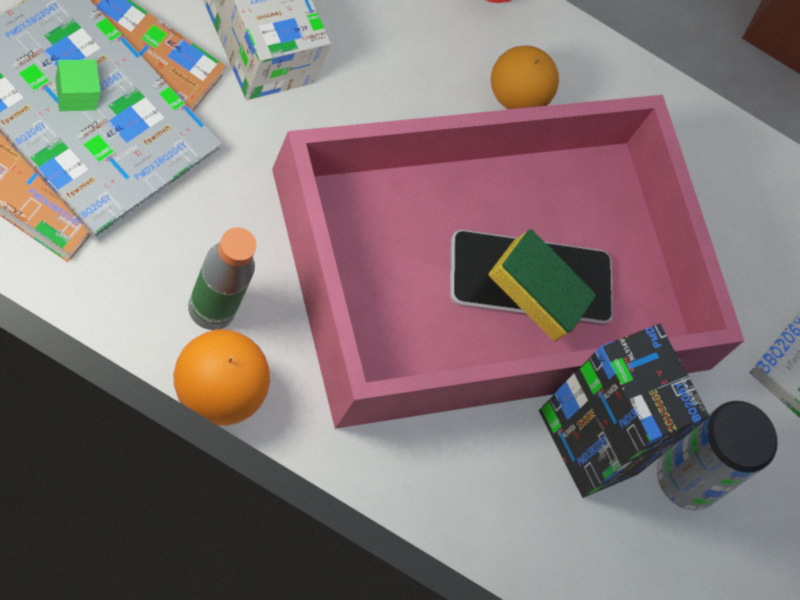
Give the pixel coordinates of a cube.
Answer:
(77, 85)

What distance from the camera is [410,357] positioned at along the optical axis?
1600mm

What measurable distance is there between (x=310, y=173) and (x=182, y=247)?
0.136 metres

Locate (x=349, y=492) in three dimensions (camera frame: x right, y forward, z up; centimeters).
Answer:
(-4.4, 153.7, -16.9)

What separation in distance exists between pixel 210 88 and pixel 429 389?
37.4cm

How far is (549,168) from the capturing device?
172.1cm

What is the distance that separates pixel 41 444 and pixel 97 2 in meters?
0.529

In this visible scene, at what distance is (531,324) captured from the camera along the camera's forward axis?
64.82 inches

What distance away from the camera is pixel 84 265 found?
155.7 cm

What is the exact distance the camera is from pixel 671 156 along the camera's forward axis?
1.676m

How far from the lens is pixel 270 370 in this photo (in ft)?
5.128

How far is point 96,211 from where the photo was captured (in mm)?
1547

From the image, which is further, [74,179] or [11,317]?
[74,179]

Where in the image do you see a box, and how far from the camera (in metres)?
(622, 410), 1.474 metres

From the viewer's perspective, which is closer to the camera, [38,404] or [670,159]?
[38,404]

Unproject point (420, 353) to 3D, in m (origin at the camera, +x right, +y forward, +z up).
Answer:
(0.019, 1.605, -0.049)

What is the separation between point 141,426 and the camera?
115.6 centimetres

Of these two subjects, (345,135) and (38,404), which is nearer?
(38,404)

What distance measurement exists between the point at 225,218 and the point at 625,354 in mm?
394
